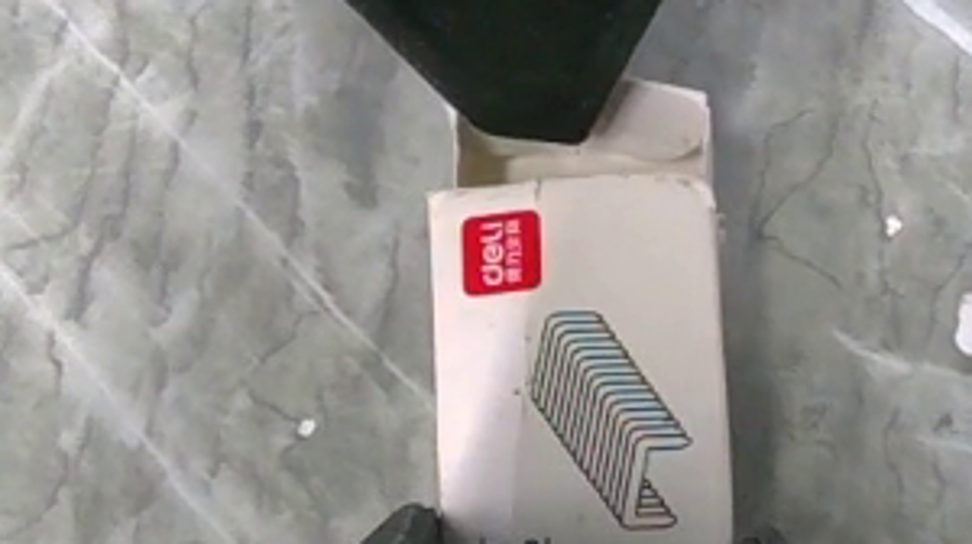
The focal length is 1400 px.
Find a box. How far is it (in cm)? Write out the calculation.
Location: (575, 318)
Endpoints: (440, 402), (725, 388)
Size in the image = sqrt((725 - 440)**2 + (402 - 388)**2) = 285 px
True size ~ 2.9 cm
Distance = focal length * true size / size in the image = 1400 * 2.9 / 285 = 14.2 cm
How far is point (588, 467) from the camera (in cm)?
13.9
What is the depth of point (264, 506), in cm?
17.1
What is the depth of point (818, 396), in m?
0.167
